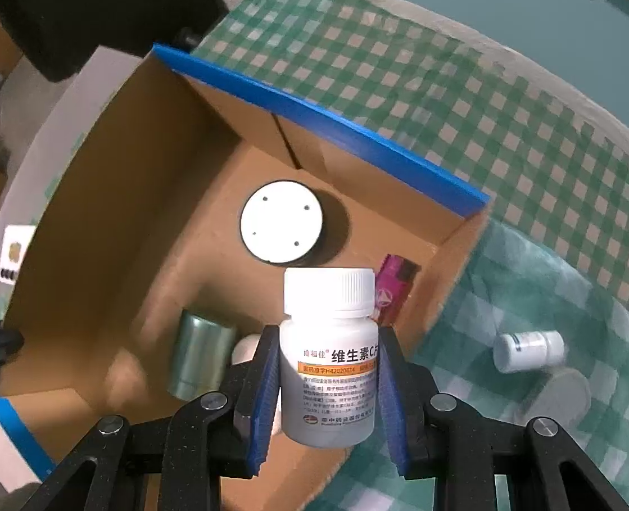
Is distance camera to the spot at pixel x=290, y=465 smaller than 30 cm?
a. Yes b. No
a
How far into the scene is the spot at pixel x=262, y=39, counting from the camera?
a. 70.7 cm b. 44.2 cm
a
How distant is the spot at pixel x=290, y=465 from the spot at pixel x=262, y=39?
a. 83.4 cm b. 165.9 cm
a
